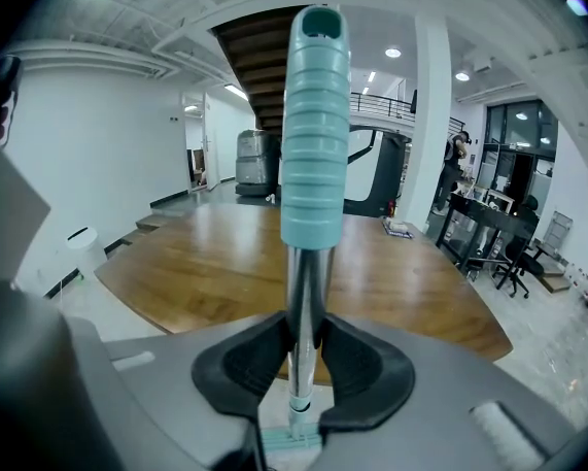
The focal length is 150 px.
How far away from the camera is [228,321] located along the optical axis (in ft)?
0.73

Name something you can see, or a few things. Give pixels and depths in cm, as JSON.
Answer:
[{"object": "metal shaft", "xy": [304, 289], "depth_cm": 7.8}]

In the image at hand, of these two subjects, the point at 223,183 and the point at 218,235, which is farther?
the point at 223,183

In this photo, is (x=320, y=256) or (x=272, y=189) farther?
(x=272, y=189)

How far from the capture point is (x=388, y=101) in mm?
4335

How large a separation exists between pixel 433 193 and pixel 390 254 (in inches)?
44.80

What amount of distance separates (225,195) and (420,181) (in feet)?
9.38

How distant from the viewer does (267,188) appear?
242.3 cm

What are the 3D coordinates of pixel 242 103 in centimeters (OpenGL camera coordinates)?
(-155.0, 377.3, -358.9)

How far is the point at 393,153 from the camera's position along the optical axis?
1270 millimetres

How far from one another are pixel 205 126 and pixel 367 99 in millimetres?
6096

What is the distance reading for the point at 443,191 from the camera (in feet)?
6.48

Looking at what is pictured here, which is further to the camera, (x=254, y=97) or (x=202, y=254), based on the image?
(x=254, y=97)

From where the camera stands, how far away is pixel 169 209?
6.787 ft

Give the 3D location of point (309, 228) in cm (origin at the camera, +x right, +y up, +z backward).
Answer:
(0.7, 0.3, -7.1)

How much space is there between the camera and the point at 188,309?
0.763ft

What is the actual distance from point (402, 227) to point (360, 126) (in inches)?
54.59

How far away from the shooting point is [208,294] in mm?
267
